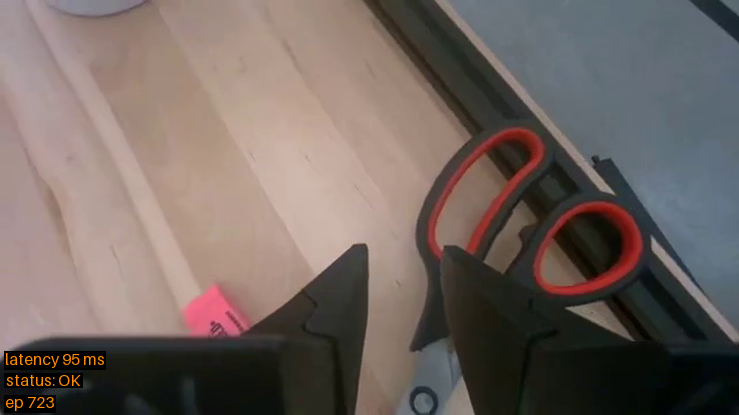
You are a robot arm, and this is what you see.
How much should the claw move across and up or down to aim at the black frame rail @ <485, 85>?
Right: 1.7 inches, then up: 1.9 inches.
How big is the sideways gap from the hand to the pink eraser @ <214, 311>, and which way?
Left: 3.0 inches.
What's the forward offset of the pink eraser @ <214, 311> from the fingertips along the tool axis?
About 1.5 inches.
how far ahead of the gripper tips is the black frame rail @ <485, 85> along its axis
About 3.2 inches.
